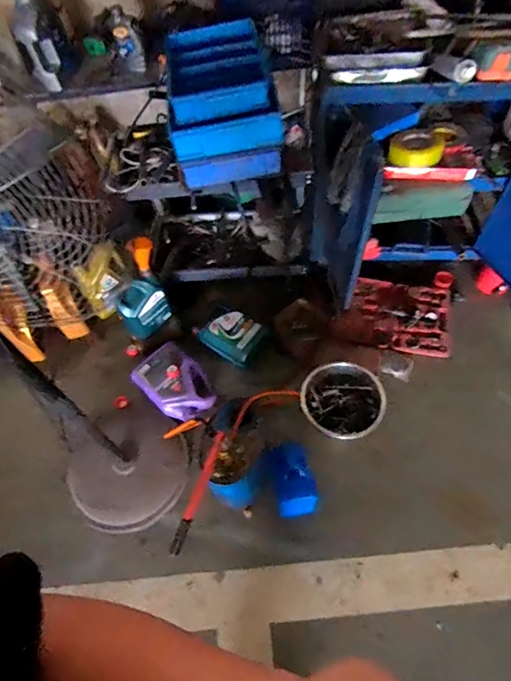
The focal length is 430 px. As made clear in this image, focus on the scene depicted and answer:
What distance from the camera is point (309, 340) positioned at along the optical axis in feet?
5.503

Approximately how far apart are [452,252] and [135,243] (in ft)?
3.941

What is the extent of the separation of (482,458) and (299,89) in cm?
183.1

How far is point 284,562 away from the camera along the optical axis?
1.309m

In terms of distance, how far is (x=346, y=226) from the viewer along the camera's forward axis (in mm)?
1290

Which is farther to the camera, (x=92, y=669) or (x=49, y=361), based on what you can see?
(x=49, y=361)

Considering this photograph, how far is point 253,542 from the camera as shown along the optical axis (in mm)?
1321

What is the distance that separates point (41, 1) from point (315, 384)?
1646mm

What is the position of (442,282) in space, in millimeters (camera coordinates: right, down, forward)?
(758, -235, 1753)

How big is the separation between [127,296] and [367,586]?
1171 mm

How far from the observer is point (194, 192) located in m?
1.320

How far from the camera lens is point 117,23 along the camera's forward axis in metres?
1.565

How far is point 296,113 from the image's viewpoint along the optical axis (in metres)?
1.556

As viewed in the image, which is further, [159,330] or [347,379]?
[159,330]

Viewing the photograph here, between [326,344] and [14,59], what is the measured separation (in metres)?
1.592

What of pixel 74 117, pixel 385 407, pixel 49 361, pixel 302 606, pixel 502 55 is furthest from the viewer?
pixel 74 117

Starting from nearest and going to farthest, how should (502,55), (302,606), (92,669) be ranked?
(92,669) < (502,55) < (302,606)

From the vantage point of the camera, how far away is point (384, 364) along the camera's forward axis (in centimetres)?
160.7

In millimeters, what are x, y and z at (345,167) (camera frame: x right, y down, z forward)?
(251, -481, 1210)

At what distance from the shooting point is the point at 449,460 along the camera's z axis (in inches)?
52.48

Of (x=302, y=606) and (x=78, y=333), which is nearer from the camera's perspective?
(x=302, y=606)

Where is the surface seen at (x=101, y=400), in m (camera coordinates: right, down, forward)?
(-0.637, 0.248, 1.798)

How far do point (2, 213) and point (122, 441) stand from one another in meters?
1.114
